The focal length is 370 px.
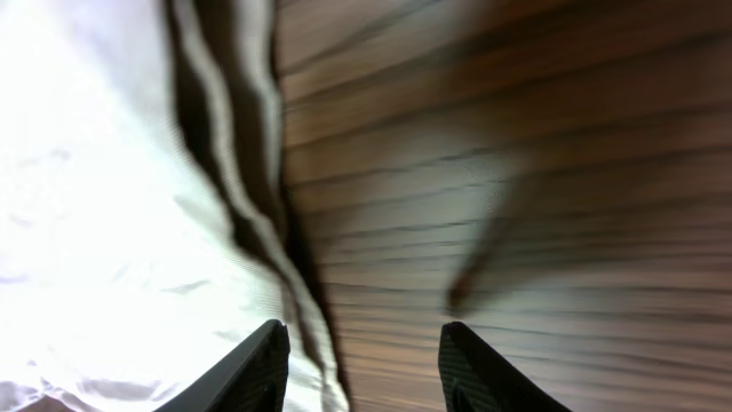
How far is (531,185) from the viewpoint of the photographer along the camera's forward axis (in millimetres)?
74

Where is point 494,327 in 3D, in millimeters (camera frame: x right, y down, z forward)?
(36, 34, 102)

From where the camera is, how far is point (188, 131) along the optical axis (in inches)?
3.56

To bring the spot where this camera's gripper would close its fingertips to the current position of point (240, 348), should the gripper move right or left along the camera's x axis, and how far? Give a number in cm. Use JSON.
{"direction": "left", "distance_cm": 2.5}

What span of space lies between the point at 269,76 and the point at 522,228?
62 millimetres

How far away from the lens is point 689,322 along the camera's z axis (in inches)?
3.22

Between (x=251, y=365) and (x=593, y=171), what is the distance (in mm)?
74

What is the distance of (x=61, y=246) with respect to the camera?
0.143 m

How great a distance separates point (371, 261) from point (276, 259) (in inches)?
1.17

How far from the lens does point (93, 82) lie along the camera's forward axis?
9.0cm

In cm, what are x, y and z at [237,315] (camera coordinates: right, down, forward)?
(-4.6, 4.0, 13.5)

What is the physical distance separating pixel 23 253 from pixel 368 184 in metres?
0.165

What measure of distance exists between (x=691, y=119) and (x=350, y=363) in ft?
0.382

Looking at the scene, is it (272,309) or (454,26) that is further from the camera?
(272,309)

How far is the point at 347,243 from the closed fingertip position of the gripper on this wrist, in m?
0.025

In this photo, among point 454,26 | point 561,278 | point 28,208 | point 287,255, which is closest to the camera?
point 454,26

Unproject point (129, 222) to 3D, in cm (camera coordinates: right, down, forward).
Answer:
(-7.6, 0.6, 11.9)

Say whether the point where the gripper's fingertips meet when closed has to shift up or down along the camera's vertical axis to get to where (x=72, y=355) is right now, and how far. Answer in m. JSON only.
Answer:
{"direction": "down", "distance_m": 0.053}

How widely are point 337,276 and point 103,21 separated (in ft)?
0.267

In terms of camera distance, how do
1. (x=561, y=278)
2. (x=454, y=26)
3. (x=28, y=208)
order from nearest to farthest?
1. (x=454, y=26)
2. (x=561, y=278)
3. (x=28, y=208)

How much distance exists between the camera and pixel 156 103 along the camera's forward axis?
0.088 meters

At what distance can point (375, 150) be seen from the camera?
78mm

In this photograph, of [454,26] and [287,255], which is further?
[287,255]

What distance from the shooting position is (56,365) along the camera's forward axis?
0.756 feet

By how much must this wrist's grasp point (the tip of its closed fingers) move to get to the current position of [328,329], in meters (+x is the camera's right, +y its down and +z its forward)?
(-0.011, 0.006, 0.028)

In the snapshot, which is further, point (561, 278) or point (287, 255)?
point (287, 255)

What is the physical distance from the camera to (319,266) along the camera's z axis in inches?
4.14
